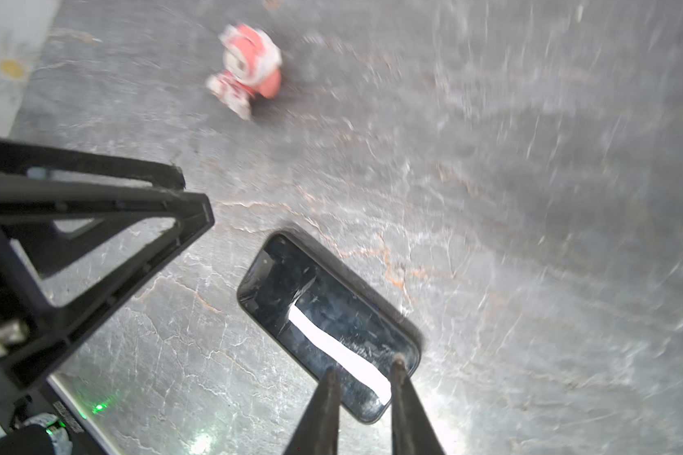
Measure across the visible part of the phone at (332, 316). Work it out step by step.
Physical size ≈ 7.6 cm
Opposite edges: (294, 358), (357, 291)
Size in pixels = √((357 − 294)² + (358 − 291)²) = 92 px
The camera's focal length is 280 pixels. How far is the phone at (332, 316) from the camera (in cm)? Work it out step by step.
Distance = focal length × physical size ÷ size in pixels = 280 × 7.6 ÷ 92 = 23.1 cm
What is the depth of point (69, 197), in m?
0.089
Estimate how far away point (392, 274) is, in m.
0.215
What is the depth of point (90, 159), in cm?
14.0
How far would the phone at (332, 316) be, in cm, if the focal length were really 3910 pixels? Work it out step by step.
Distance = focal length × physical size ÷ size in pixels = 3910 × 7.6 ÷ 92 = 323.0 cm
